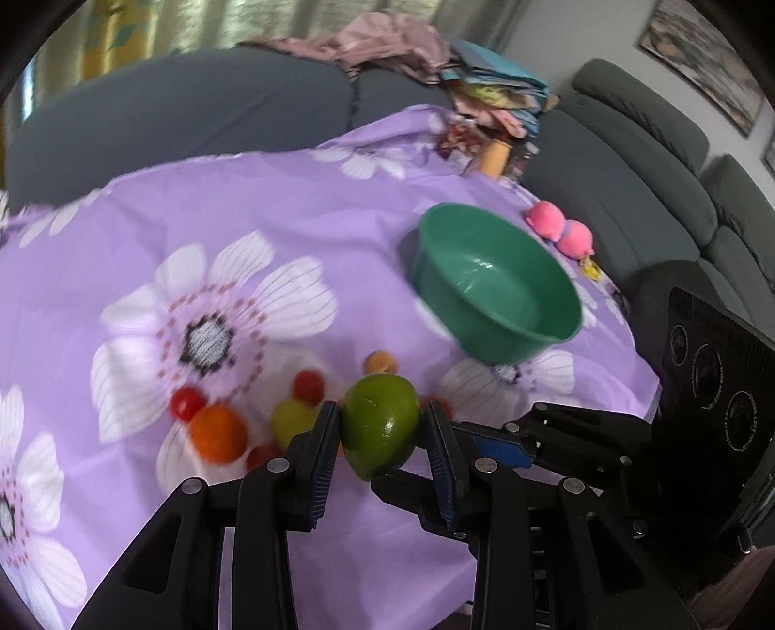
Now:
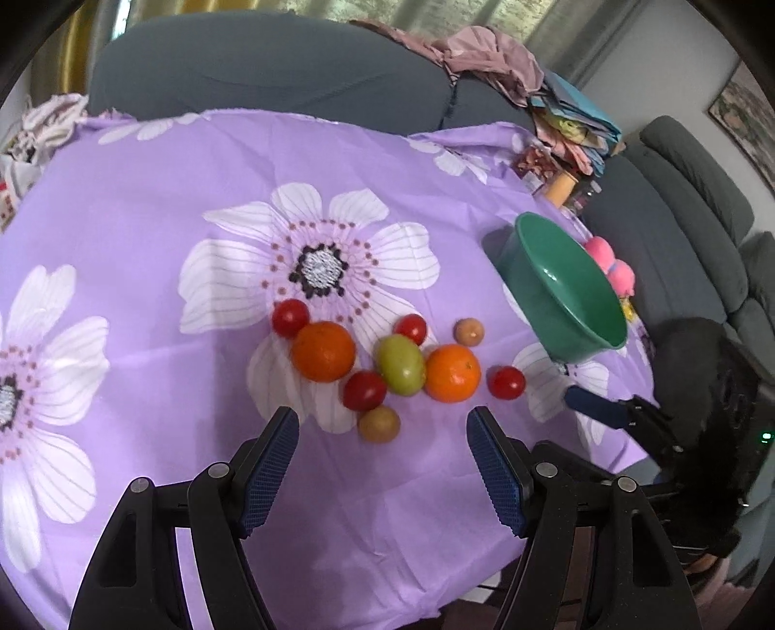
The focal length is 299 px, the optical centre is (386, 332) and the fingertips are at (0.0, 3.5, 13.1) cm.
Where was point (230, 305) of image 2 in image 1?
[132, 406]
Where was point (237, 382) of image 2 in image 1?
[150, 482]
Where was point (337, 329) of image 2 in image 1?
[228, 408]
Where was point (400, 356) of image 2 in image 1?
[290, 424]
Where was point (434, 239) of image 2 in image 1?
[331, 268]
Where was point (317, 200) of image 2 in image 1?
[202, 264]
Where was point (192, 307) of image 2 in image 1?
[103, 416]
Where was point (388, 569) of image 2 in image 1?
out of view
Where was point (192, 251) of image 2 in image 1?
[94, 359]
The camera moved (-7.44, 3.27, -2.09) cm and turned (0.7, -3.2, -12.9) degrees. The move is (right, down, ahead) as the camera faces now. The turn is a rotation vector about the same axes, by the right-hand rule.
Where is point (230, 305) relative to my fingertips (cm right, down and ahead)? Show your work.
In image 1: (132, 406)
Lens distortion: too large to triangulate
Estimated depth ≈ 18.0 cm
Right of the camera ≈ -10.4 cm
Down from the camera ≈ -1.9 cm
From the fingertips = (right, down, depth) - fingertips = (-10.4, -1.9, 18.0) - (0.0, 3.5, 13.1) = (-10.4, -5.4, 4.9) cm
Between the fingers? no
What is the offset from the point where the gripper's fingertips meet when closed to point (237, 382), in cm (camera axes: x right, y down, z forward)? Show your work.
In image 1: (150, 482)
Lens distortion: too large to triangulate
Estimated depth ≈ 15.6 cm
Right of the camera ≈ -8.6 cm
Down from the camera ≈ 2.9 cm
From the fingertips = (right, down, depth) - fingertips = (-8.6, 2.9, 15.6) - (0.0, 3.5, 13.1) = (-8.6, -0.6, 2.5) cm
Between the fingers? no
